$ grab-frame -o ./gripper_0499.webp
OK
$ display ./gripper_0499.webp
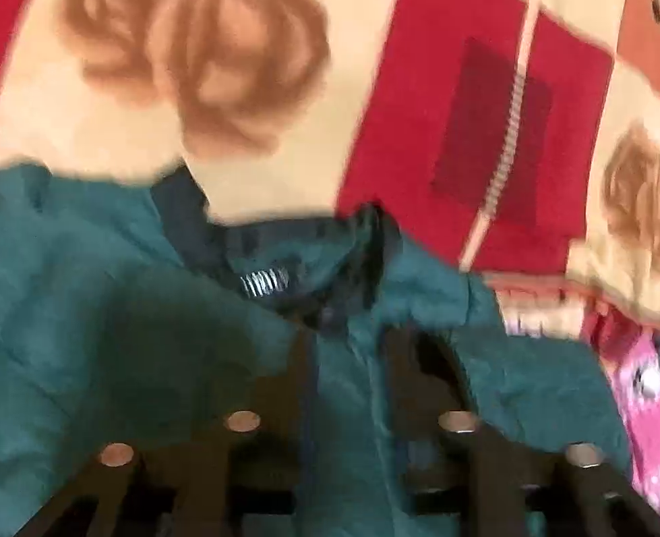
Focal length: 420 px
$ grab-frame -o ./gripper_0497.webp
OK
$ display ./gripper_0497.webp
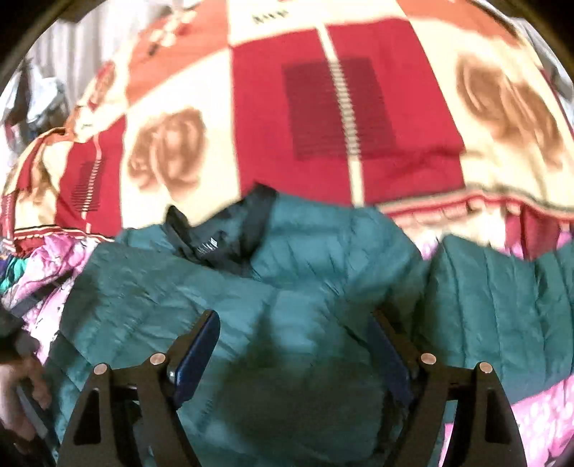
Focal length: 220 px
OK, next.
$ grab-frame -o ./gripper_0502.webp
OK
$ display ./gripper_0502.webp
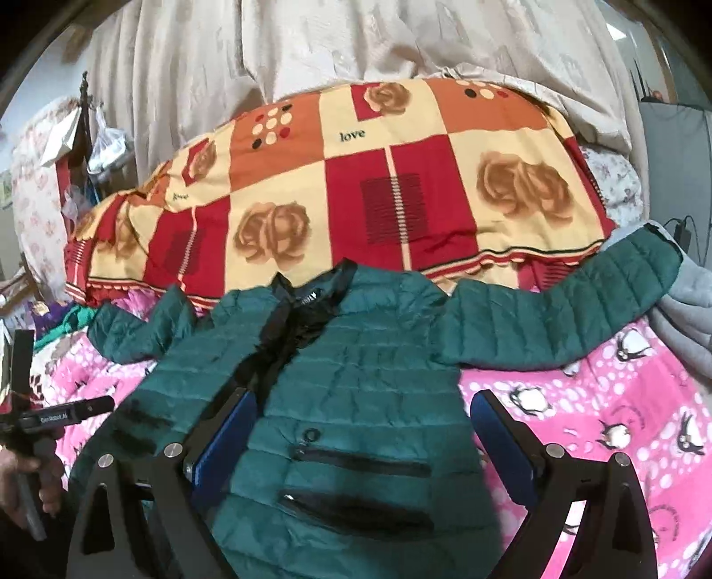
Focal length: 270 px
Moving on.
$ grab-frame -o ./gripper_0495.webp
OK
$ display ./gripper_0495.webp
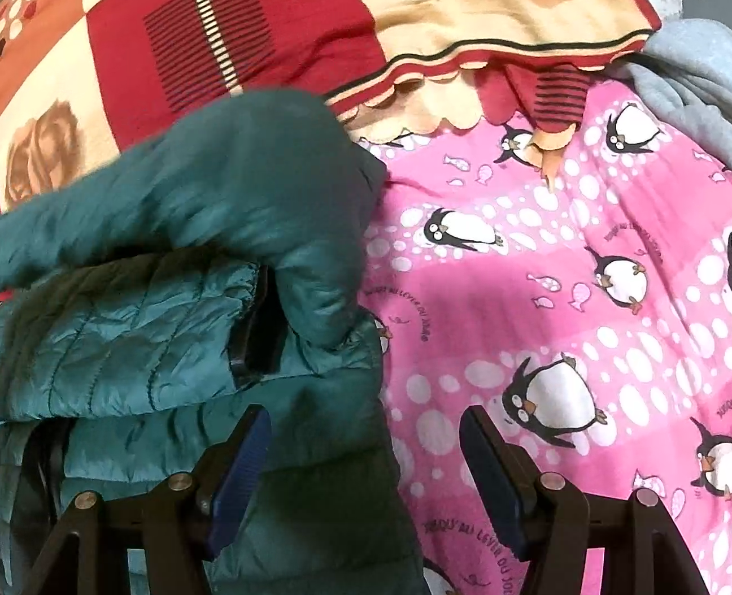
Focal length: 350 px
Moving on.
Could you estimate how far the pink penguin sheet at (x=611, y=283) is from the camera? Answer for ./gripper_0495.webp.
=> 19.7 centimetres
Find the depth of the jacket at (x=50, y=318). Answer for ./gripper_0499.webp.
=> 16.0 centimetres
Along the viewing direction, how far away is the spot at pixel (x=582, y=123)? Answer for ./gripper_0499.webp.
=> 35.0 centimetres
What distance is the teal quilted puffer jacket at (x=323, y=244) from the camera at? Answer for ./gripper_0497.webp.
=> 22.0 centimetres
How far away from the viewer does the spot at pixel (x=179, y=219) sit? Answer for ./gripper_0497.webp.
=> 28.9 centimetres
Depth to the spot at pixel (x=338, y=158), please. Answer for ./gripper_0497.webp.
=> 22.9 centimetres
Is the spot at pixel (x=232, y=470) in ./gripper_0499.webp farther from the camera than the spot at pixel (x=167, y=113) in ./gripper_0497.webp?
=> nope
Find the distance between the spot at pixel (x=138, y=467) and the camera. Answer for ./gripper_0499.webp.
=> 6.9 centimetres
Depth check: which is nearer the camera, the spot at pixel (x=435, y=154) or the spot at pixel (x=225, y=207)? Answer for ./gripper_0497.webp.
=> the spot at pixel (x=435, y=154)
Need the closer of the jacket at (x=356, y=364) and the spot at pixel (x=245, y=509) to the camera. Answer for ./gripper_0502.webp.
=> the spot at pixel (x=245, y=509)
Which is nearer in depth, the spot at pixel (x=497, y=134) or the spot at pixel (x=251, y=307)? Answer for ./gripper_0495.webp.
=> the spot at pixel (x=251, y=307)
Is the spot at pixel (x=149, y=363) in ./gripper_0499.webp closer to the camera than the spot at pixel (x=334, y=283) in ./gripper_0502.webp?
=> yep
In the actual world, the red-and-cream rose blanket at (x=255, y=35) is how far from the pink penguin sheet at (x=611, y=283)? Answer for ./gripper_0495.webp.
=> 35.2 centimetres
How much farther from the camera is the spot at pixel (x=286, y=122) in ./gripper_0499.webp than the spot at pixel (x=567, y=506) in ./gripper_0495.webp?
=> 21.4 centimetres
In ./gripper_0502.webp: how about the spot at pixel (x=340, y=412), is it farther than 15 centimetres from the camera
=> yep
